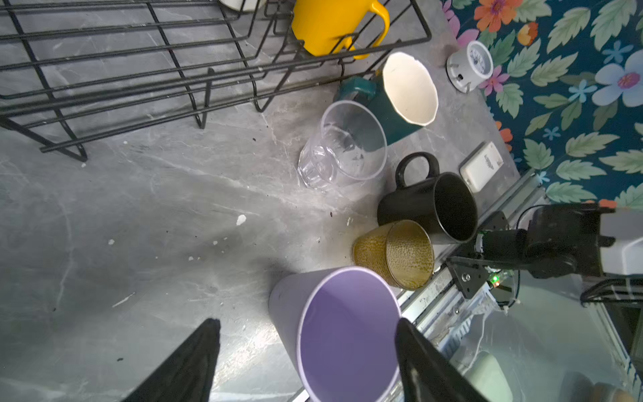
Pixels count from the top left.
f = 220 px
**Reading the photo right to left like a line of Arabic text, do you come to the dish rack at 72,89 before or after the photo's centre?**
after

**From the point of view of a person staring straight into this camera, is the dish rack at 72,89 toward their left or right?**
right

